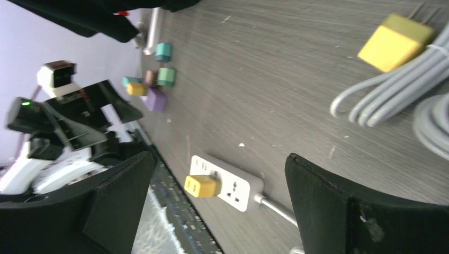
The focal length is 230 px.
Compute the offset of the white power strip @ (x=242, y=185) from the fingertips (where they meet when closed) in the camera frame, x right, y up, z backward, in centimeters. Answer: (3.4, -6.5, -19.4)
how far away is the yellow plug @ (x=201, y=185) from the gripper's fingertips in x, y and z? use centimeters and camera axes x right, y up, z backward, measuring from the fingertips. Answer: (-2.7, -6.8, -20.5)
